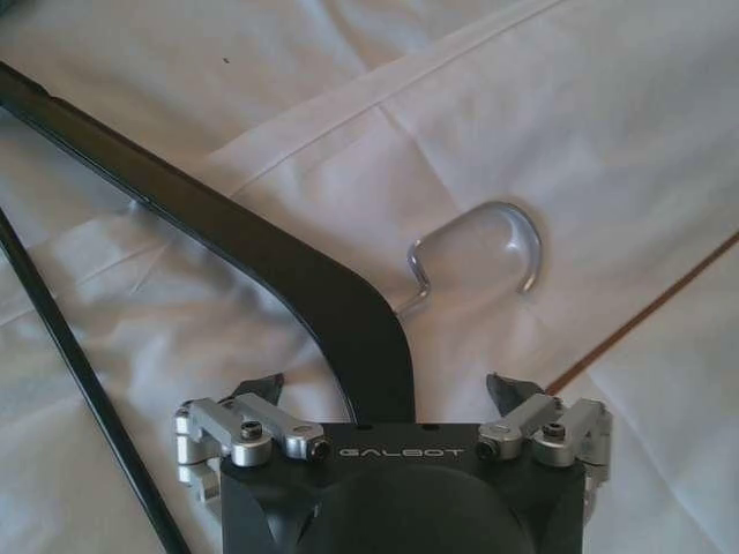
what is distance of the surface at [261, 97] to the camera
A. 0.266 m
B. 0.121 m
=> A. 0.266 m
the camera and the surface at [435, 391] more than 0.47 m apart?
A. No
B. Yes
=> A. No
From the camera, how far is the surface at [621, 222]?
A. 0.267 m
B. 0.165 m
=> A. 0.267 m
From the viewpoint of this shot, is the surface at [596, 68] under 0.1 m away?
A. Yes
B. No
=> B. No
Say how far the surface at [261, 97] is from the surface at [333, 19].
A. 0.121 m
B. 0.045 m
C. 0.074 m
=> C. 0.074 m
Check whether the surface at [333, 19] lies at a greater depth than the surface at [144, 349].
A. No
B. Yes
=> B. Yes
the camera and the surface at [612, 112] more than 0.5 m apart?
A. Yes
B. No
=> B. No
